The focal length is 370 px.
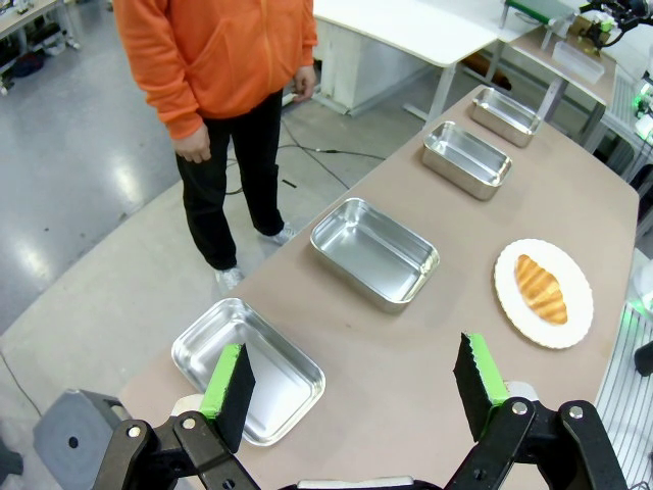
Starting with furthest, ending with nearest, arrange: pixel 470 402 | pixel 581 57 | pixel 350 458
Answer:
1. pixel 581 57
2. pixel 350 458
3. pixel 470 402

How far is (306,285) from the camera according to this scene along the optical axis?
571 millimetres

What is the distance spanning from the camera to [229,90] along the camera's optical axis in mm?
763

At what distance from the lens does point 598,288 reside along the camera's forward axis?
613 mm

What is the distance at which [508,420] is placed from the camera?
0.271ft

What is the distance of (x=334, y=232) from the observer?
1.988ft

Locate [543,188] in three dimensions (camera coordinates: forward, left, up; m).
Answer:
(0.755, -0.507, 0.145)

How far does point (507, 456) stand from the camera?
0.232 feet

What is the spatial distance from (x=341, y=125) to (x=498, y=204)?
1.679 m

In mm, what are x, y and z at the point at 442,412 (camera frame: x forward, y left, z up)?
(474, -165, -231)

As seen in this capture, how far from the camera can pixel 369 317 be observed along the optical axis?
1.805 feet

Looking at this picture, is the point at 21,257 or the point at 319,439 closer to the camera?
the point at 319,439

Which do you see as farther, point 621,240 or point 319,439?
point 621,240

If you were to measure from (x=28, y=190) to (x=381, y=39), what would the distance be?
2.211 metres

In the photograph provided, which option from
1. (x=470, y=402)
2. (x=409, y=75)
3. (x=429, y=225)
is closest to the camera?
(x=470, y=402)

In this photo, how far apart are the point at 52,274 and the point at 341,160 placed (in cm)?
168.0

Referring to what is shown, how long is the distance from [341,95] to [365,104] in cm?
19.6

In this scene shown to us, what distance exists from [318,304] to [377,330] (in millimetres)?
96

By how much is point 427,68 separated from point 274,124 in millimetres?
2040

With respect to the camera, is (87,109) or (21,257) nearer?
(21,257)

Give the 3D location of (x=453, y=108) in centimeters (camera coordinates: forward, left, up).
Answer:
(88.8, -33.5, 37.3)

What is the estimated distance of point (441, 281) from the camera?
59.6cm

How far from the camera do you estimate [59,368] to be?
1270 mm
